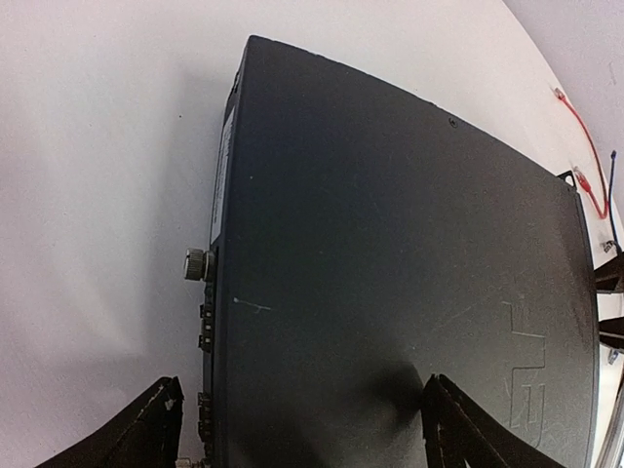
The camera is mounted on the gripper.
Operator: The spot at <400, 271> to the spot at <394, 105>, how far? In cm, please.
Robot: ~6.9 centimetres
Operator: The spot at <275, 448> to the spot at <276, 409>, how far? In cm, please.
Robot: ~1.1 centimetres
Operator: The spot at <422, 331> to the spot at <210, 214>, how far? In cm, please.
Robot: ~9.0 centimetres
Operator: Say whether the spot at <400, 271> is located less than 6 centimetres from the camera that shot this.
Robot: No
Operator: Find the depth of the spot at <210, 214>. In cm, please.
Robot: ~12.8 centimetres
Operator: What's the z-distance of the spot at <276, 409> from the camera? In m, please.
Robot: ~0.075 metres
